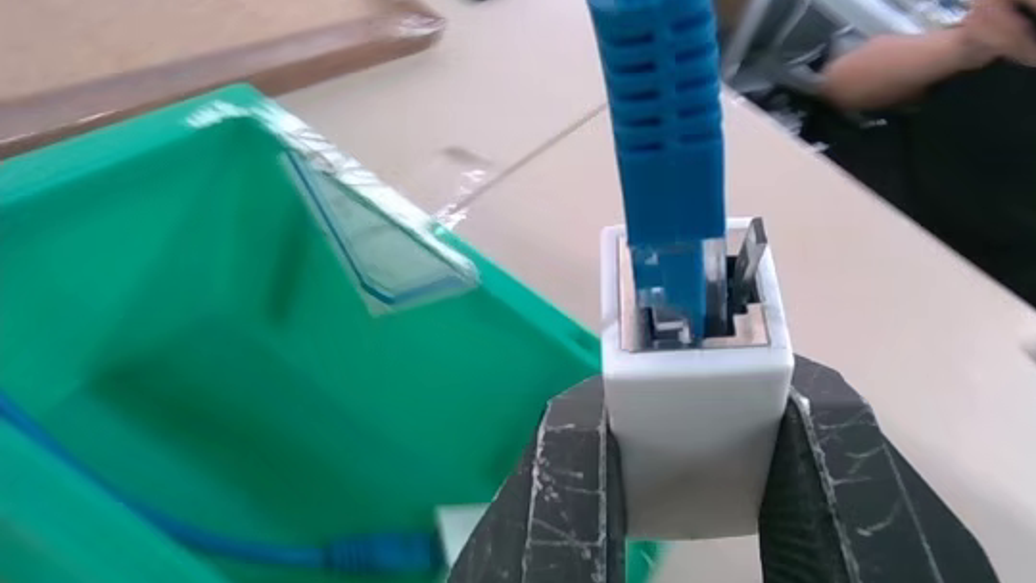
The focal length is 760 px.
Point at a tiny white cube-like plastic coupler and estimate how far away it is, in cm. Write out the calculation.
Position in the image: (697, 411)
Edges: (605, 382), (789, 382)
Size in pixels = 789 - 605 = 184 px
Real size ≈ 1.8 cm
Distance from the camera = focal length × real size / size in pixels = 760 × 1.8 / 184 = 7.4 cm
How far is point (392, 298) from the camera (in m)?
0.22
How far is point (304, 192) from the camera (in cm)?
21.5
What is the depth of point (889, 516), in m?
0.06
